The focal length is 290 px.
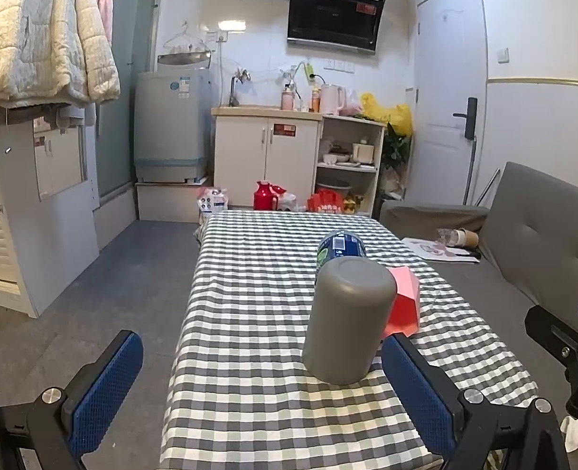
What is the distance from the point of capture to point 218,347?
0.878 feet

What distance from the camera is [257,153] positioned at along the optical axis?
193.9 centimetres

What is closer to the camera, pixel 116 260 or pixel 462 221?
pixel 462 221

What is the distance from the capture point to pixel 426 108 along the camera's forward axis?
6.193 ft

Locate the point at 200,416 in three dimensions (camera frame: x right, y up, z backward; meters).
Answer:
(-0.067, -0.142, -0.190)

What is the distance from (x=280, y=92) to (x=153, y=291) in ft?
5.848

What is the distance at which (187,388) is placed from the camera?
0.698ft

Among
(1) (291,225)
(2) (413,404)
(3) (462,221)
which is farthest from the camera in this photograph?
(3) (462,221)

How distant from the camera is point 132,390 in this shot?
67.4 cm

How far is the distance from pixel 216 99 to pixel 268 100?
413 mm

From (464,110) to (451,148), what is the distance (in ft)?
0.895

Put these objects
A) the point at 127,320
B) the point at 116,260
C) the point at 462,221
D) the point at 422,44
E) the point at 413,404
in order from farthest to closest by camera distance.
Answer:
the point at 422,44
the point at 116,260
the point at 462,221
the point at 127,320
the point at 413,404

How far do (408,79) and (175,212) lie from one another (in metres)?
2.196

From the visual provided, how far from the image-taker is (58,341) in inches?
30.03

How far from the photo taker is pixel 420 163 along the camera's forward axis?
80.30 inches

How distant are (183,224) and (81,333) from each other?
3.884 ft

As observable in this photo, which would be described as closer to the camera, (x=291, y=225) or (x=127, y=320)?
(x=291, y=225)

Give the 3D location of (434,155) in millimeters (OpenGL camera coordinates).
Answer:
(1033, 560, -1823)

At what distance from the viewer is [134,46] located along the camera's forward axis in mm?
1531

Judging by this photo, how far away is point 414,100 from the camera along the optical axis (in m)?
2.054

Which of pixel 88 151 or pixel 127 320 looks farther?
pixel 88 151

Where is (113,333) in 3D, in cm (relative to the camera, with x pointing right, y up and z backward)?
(-63.5, -35.6, -88.0)

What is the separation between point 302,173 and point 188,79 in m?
1.008
